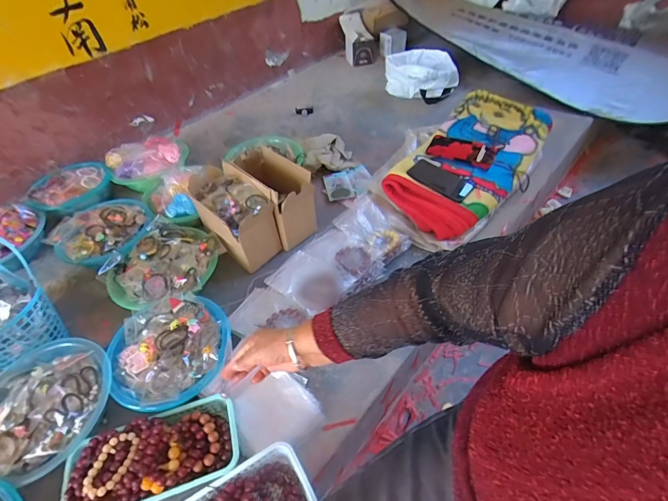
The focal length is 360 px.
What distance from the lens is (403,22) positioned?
1671mm

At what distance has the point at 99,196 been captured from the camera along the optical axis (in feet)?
3.496

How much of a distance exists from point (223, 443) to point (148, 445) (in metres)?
0.114

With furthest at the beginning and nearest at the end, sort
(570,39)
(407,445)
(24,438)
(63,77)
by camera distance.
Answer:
(570,39) → (63,77) → (24,438) → (407,445)

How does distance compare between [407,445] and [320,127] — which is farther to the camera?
[320,127]

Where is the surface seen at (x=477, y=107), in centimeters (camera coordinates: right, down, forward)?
(43.7, -43.6, 109.1)

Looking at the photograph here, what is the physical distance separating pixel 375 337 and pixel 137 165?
95.2 centimetres

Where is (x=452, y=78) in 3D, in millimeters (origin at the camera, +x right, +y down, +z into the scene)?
(439, -637, 1324)

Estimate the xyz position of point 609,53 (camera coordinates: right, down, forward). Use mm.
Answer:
(1081, -772, 1405)

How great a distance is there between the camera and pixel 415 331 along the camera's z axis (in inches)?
17.13

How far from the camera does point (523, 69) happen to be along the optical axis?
141.9cm

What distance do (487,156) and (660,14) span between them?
138.7 centimetres

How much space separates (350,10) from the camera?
5.747ft

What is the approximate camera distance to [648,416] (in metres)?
0.186

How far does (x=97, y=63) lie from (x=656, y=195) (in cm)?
141.2

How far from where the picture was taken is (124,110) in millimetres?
1227

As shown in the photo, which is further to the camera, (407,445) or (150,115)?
(150,115)

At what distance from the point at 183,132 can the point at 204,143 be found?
3.17 inches

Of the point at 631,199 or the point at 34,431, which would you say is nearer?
the point at 631,199

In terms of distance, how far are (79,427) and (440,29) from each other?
1.779 m

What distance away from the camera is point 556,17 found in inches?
62.94

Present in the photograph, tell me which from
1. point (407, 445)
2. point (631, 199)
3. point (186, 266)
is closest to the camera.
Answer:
point (631, 199)

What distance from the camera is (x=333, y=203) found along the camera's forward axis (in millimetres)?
1033
